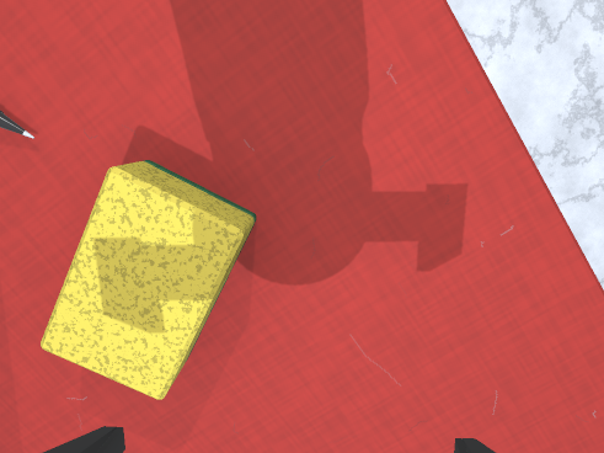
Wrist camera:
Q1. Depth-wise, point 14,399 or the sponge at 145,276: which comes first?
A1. sponge at 145,276

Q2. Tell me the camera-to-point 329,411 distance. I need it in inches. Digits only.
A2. 9.3

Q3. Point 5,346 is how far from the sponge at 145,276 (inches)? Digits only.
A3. 4.5

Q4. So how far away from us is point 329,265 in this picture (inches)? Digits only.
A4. 8.6

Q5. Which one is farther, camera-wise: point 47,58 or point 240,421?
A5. point 240,421

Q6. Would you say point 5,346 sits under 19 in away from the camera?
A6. yes

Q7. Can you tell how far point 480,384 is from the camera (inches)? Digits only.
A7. 8.9

